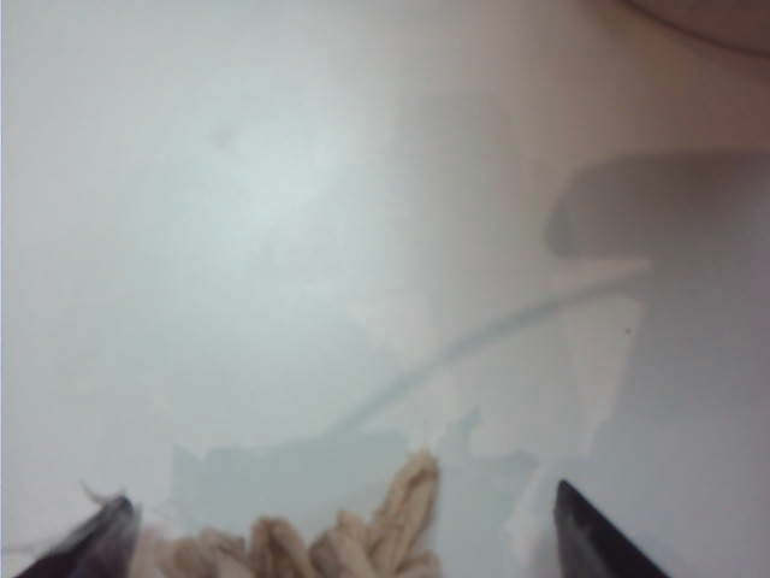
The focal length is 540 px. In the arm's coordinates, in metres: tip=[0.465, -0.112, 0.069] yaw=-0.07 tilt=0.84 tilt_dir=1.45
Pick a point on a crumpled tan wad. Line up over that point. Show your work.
Crumpled tan wad: pixel (350, 535)
Spot straight below the gripper: (345, 502)
Error right in the picture ≈ 0.001 m
Error up in the picture ≈ -0.007 m
Picture right, in the arm's axes = (cos(yaw), sin(yaw)) = (cos(-0.07), sin(-0.07)) = (0.998, -0.070)
Picture up, in the arm's axes = (-sin(yaw), cos(yaw)) = (0.070, 0.998)
Move = error right * picture right + error up * picture up = 0.001 * (0.998, -0.070) + (-0.007) * (0.070, 0.998) = (0.001, -0.007) m
Target = tip + move = (0.465, -0.112) + (0.001, -0.007) = (0.466, -0.119) m
Length of the move = sqrt(0.001^2 + (-0.007)^2) = 0.007 m
Lined up before moving (within 0.02 m)? 0.007 < 0.02, so yes
